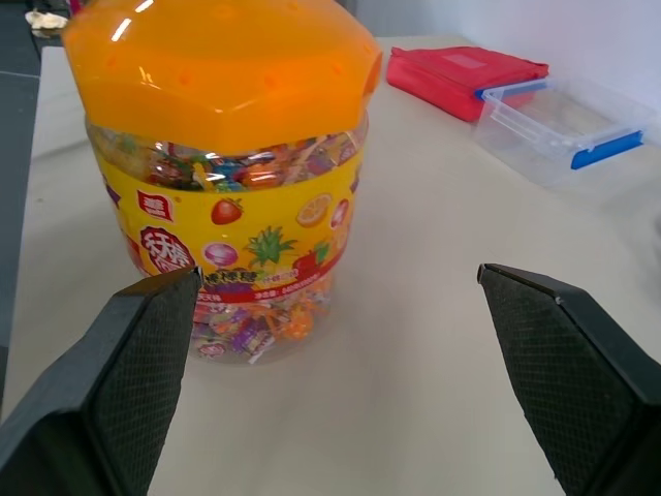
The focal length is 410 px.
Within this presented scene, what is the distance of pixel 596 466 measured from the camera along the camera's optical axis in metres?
0.06

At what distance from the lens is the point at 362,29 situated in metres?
0.17

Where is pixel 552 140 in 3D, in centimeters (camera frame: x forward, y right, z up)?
(43.4, 24.9, 11.5)

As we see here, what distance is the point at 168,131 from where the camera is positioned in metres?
0.14

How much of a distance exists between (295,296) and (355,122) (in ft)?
0.34

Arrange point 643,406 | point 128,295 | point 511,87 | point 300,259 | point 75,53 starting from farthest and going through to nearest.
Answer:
1. point 511,87
2. point 300,259
3. point 75,53
4. point 128,295
5. point 643,406

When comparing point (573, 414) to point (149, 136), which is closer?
point (573, 414)

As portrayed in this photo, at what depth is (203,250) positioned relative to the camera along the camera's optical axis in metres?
0.18

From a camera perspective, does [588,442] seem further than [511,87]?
No

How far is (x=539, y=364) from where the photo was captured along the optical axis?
0.07 meters

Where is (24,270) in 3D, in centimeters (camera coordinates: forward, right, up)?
(28.9, -21.5, -1.8)

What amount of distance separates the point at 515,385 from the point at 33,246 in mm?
344

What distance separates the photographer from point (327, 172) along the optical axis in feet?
0.57

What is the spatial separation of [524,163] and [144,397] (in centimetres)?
49.5

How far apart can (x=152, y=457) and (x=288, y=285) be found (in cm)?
14.4

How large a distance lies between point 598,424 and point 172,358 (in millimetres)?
74

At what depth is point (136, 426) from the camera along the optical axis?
0.06 metres

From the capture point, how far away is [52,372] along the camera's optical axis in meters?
0.06

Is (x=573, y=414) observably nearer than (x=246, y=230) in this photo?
Yes

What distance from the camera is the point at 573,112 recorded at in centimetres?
59.9

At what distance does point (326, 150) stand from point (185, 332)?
0.10m

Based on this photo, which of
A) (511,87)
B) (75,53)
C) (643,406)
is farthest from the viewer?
(511,87)

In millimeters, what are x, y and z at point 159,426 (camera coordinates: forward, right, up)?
(72, -29, -32)
